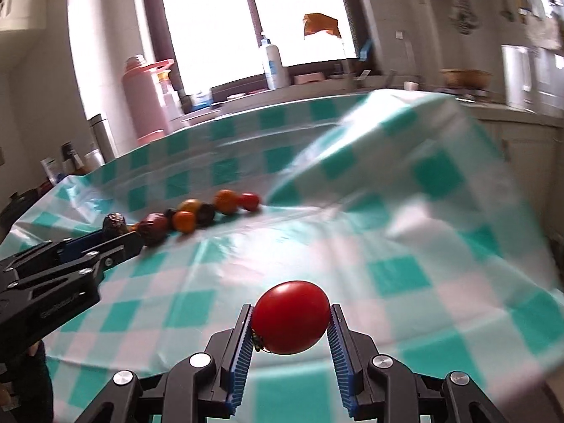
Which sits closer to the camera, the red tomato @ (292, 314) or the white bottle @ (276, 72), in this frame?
red tomato

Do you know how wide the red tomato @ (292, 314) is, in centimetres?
3.4

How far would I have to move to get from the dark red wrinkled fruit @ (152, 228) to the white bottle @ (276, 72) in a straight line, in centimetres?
92.1

